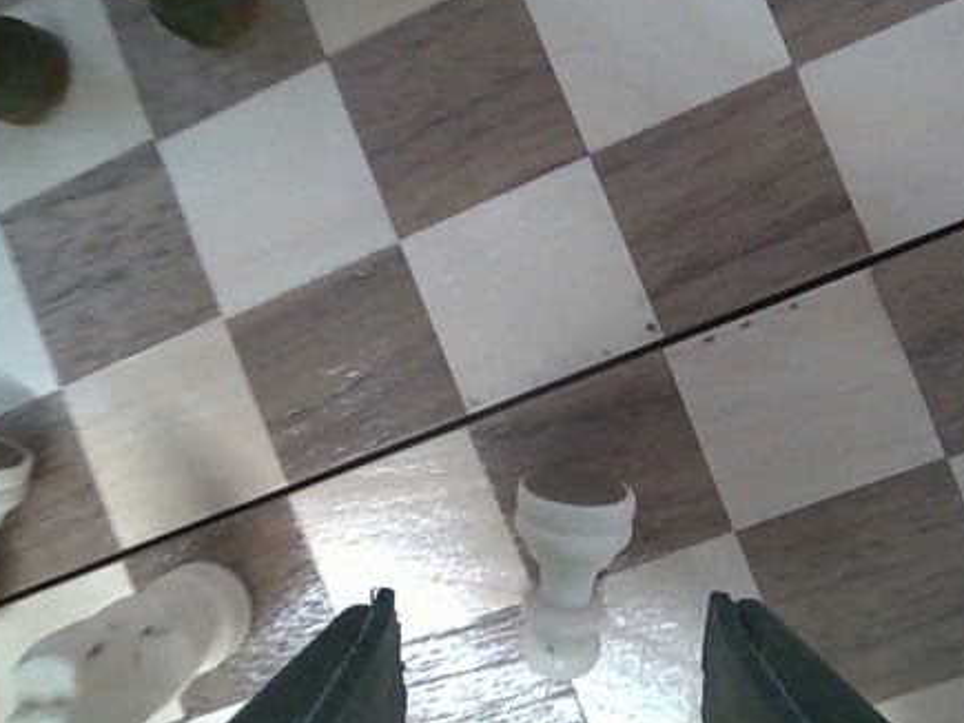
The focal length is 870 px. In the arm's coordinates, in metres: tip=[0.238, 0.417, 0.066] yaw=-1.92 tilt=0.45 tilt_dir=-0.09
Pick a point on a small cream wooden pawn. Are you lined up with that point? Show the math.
Small cream wooden pawn: at (100, 675)
Where the gripper would land: (571, 586)
Offset right in the image ≈ -0.055 m
Offset up in the image ≈ -0.006 m
Image right, in the arm's axes = (cos(yaw), sin(yaw)) = (cos(-1.92), sin(-1.92)) = (-0.342, -0.940)
Image up, in the arm's axes = (-sin(yaw), cos(yaw)) = (0.940, -0.342)
Move = offset right × image right + offset up × image up = -0.055 × (-0.342, -0.940) + (-0.006) × (0.940, -0.342) = (0.013, 0.054) m
Goal = tip + move = (0.238, 0.417) + (0.013, 0.054) = (0.251, 0.471) m
Length of the move = √(0.013² + 0.054²) = 0.056 m
Lined up (within 0.02 m)? 0.056 ≥ 0.02, so no
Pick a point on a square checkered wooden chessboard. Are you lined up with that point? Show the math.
Square checkered wooden chessboard: at (608, 185)
Where the gripper would land: (571, 586)
Offset right in the image ≈ 0.005 m
Offset up in the image ≈ 0.055 m
Image right, in the arm's axes = (cos(yaw), sin(yaw)) = (cos(-1.92), sin(-1.92)) = (-0.342, -0.940)
Image up, in the arm's axes = (-sin(yaw), cos(yaw)) = (0.940, -0.342)
Move = offset right × image right + offset up × image up = 0.005 × (-0.342, -0.940) + 0.055 × (0.940, -0.342) = (0.050, -0.024) m
Goal = tip + move = (0.238, 0.417) + (0.050, -0.024) = (0.288, 0.393) m
Length of the move = √(0.050² + (-0.024)²) = 0.055 m
Lined up (within 0.02 m)? 0.055 ≥ 0.02, so no
